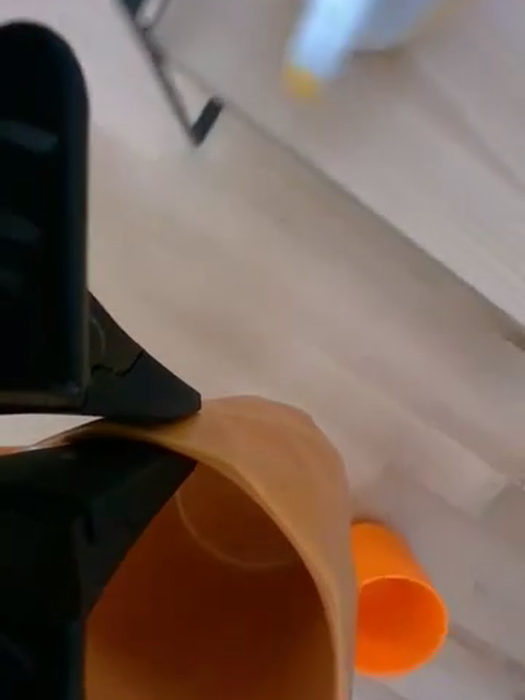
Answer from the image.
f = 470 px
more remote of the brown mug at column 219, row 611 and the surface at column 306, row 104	surface at column 306, row 104
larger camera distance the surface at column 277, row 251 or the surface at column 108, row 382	surface at column 277, row 251
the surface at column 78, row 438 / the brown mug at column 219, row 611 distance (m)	0.09
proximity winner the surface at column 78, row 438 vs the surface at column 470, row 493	surface at column 78, row 438
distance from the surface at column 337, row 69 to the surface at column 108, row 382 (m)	0.21
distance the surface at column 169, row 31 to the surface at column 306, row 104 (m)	0.07
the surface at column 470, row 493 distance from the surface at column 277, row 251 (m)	0.28
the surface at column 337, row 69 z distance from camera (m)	0.22
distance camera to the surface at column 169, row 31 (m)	0.22
